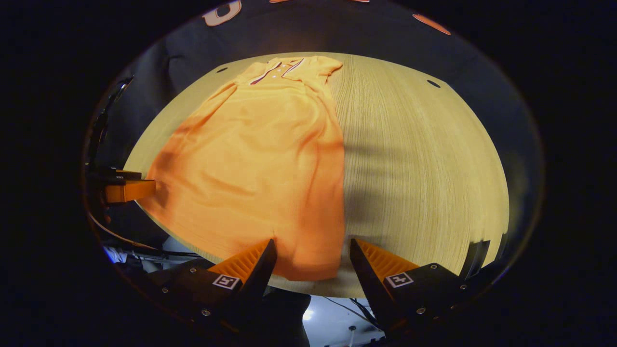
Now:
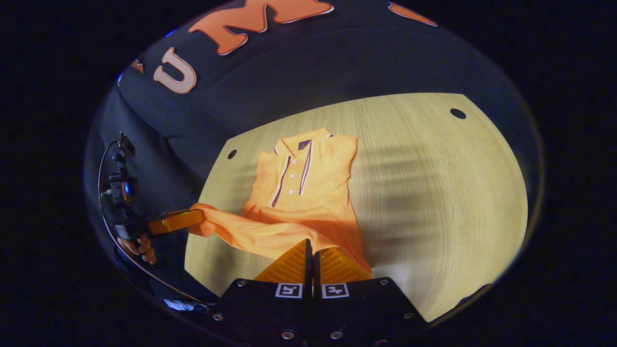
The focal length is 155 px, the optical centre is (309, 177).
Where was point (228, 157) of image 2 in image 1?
[217, 72]
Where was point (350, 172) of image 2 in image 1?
[331, 73]
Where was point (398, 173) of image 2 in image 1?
[372, 83]
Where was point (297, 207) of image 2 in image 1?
[276, 82]
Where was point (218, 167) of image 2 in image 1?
[202, 80]
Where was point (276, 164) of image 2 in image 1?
[266, 66]
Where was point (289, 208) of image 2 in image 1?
[268, 83]
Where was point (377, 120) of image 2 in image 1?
[363, 64]
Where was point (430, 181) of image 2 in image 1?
[400, 94]
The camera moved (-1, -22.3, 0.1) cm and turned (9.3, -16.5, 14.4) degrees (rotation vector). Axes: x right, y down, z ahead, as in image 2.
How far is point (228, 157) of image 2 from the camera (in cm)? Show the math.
Same point in image 1: (217, 72)
Lens distortion: too large to triangulate
Depth ~ 59.5 cm
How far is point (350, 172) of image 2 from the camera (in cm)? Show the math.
Same point in image 1: (331, 73)
Lens distortion: too large to triangulate
Depth ~ 30.4 cm
